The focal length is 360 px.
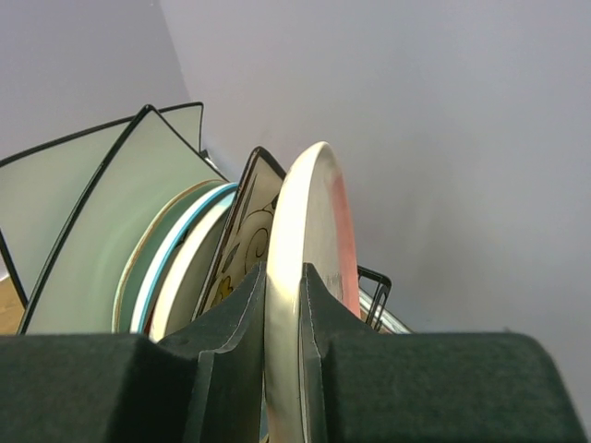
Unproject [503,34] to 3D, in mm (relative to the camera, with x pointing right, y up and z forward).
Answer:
(164, 150, 285)

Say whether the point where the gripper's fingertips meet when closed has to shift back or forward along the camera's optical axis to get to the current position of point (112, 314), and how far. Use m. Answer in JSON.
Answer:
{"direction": "forward", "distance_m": 0.108}

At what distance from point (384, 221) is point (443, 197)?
0.122 m

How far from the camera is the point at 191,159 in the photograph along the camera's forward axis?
0.327m

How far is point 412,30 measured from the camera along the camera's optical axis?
335mm

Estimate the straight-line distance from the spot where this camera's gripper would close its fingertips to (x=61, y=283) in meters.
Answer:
0.179

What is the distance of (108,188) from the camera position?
9.90 inches

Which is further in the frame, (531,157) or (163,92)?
(163,92)

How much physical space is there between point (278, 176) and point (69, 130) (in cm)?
53.3

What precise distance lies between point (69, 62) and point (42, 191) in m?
0.423

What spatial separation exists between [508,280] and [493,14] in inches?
11.91

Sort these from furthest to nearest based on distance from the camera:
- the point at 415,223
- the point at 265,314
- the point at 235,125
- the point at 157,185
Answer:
the point at 235,125
the point at 415,223
the point at 157,185
the point at 265,314

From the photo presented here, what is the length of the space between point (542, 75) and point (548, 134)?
2.06 inches

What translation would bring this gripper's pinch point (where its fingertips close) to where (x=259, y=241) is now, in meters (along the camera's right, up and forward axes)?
(-0.024, 0.006, 0.134)

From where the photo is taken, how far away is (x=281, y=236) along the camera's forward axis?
0.138 m

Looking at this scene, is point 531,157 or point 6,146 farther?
point 6,146

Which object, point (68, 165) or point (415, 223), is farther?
point (415, 223)

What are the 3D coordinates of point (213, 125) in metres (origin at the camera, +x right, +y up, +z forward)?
(-0.176, 0.206, 0.756)

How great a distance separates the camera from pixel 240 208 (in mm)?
227

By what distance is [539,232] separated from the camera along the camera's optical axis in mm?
373

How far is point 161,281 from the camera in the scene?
24.8 centimetres

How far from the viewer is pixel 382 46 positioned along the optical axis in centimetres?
36.8

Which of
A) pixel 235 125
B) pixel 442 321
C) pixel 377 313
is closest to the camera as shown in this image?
pixel 377 313

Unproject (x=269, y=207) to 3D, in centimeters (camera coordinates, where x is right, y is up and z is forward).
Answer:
(-2.2, 1.3, 28.0)

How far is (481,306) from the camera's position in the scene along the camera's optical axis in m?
0.505

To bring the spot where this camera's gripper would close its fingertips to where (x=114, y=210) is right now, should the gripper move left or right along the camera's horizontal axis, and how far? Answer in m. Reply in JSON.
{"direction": "left", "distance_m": 0.128}

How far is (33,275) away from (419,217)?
426 mm
